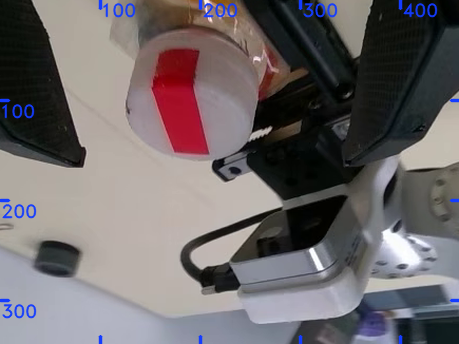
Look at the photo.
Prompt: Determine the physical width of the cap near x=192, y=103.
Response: approximately 3.6 cm

